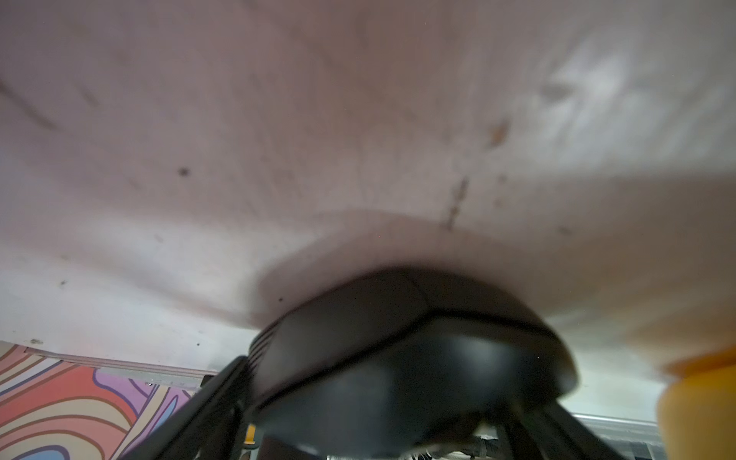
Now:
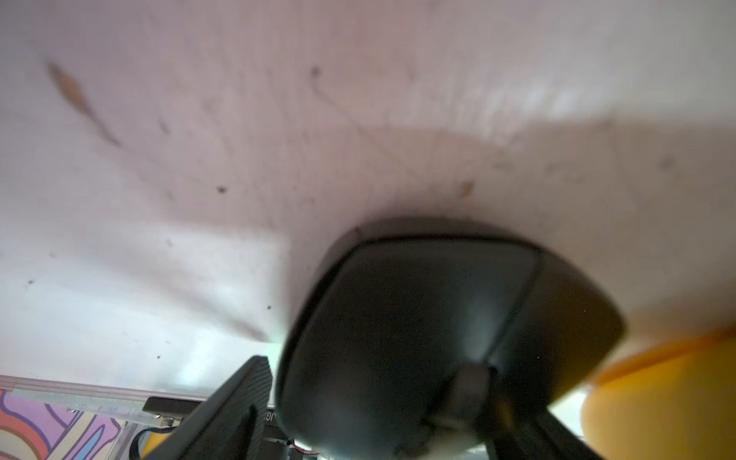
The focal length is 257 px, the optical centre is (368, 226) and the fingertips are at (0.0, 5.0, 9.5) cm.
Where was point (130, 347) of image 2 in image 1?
[171, 336]
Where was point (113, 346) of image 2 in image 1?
[157, 335]
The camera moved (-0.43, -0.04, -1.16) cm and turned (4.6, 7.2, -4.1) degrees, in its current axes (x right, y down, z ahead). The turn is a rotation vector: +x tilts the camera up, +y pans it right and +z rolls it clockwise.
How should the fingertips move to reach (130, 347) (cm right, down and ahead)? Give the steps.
Match in image 1: (171, 336)
Lens distortion: small
With the camera's turn undone = (171, 336) rotated by (-4.6, -7.2, 4.1) degrees = (94, 358)
Disparity in x = 94 − 130 = -36 px
Pixels from centre = 94 − 368 = -274 px
Depth = (focal length × move right − pixels from centre × move ahead) ÷ disparity = (257 × (-0.43) − (-274) × (-1.16)) ÷ (-36) = (-110.51 − 317.84) ÷ (-36) = -428.35 ÷ (-36) = 11.9 cm
Right of the camera ≈ -11.0 cm
Down from the camera ≈ 5.3 cm
Offset = (right, down, depth) − fingertips = (-11.0, 5.3, 11.9) − (0.0, 5.0, 9.5) = (-11.0, 0.3, 2.4) cm
Between the fingers? no
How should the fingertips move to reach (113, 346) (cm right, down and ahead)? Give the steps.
Match in image 1: (157, 335)
Lens distortion: small
With the camera's turn undone = (157, 335) rotated by (-4.6, -7.2, 4.1) degrees = (76, 357)
Disparity in x = 76 − 113 = -37 px
Pixels from centre = 76 − 368 = -292 px
Depth = (focal length × move right − pixels from centre × move ahead) ÷ disparity = (257 × (-0.43) − (-292) × (-1.16)) ÷ (-37) = (-110.51 − 338.72) ÷ (-37) = -449.23 ÷ (-37) = 12.1 cm
Right of the camera ≈ -12.0 cm
Down from the camera ≈ 5.4 cm
Offset = (right, down, depth) − fingertips = (-12.0, 5.4, 12.1) − (0.0, 5.0, 9.5) = (-12.0, 0.4, 2.6) cm
Between the fingers? no
